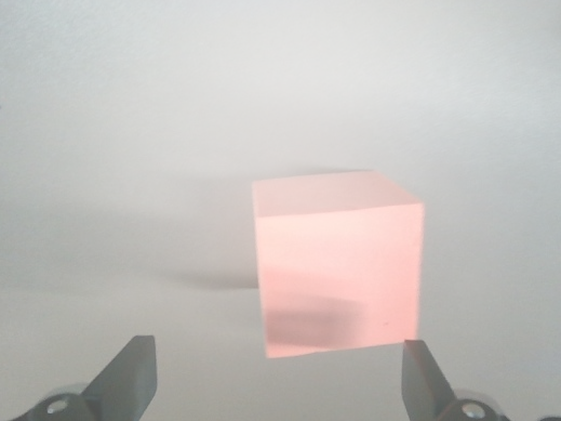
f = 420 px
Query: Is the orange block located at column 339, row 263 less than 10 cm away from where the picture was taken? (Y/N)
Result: N.
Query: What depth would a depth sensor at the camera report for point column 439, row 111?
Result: 20.4 cm.
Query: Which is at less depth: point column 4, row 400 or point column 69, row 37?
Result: Point column 69, row 37.
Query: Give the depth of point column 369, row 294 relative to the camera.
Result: 16.3 cm.
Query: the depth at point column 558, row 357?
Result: 25.8 cm.
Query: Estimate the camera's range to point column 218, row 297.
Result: 22.4 cm.
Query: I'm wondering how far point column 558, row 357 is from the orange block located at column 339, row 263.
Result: 20.0 cm.
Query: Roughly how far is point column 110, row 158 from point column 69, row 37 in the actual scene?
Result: 5.3 cm.
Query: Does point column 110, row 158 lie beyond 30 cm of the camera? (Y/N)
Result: N.
